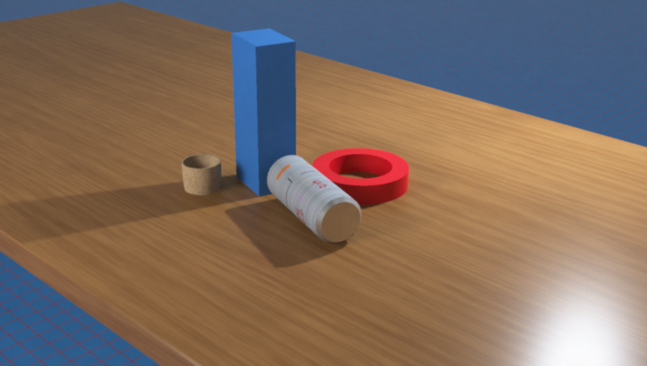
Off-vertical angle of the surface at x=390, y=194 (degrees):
0 degrees
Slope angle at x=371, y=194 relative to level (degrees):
90 degrees
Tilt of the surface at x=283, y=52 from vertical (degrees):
0 degrees
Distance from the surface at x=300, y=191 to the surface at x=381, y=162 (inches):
6.9 inches
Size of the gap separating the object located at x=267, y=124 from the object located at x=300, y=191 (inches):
0.5 inches
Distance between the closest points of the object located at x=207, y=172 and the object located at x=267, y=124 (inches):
1.0 inches
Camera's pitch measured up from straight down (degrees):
66 degrees
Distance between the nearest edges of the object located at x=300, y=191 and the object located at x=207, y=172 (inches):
2.5 inches
